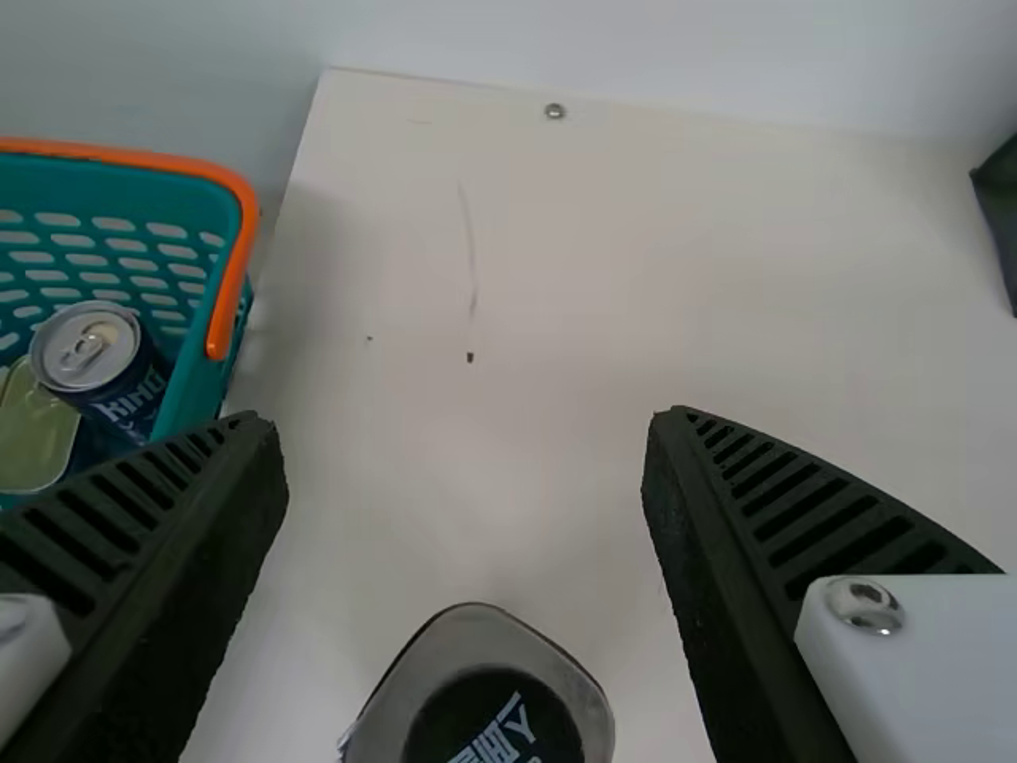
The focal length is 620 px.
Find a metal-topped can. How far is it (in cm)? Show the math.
Pixel: (92, 353)
Edge pixels: (79, 407), (133, 315)
Span in pixels = √((133 - 79)² + (407 - 315)²) = 107 px
True span ≈ 5.5 cm
Distance = focal length · true span / span in pixels = 620 · 5.5 / 107 = 31.9 cm
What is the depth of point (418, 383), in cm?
34.7
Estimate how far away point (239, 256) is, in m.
0.296
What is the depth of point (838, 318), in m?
0.389
